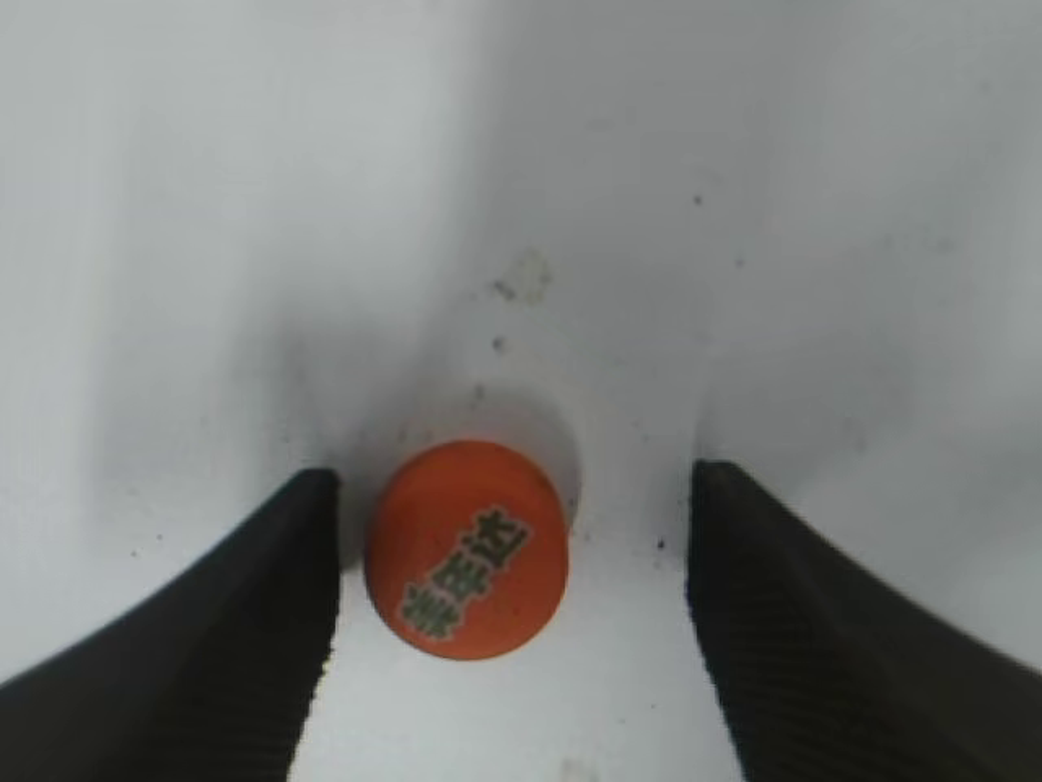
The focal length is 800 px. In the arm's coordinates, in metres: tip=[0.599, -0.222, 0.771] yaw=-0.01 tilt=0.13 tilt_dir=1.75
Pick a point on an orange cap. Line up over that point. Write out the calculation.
Orange cap: pixel (468, 548)
Spot straight below the gripper: (517, 528)
Gap right in the image: about -0.006 m
Gap up in the image: about 0.007 m (measured in the arm's xy plane; from this camera angle, the point appears below the landing spot)
Image right, in the arm's axes = (cos(yaw), sin(yaw)) = (cos(-0.01), sin(-0.01)) = (1.000, -0.010)
Image up, in the arm's axes = (-sin(yaw), cos(yaw)) = (0.010, 1.000)
Move = gap right * image right + gap up * image up = -0.006 * (1.000, -0.010) + 0.007 * (0.010, 1.000) = (-0.006, 0.007) m
New position = tip + move = (0.599, -0.222) + (-0.006, 0.007) = (0.593, -0.215) m
Length of the move = sqrt((-0.006)^2 + 0.007^2) = 0.009 m
Already lined up (within 0.02 m)? 0.009 < 0.02, so yes
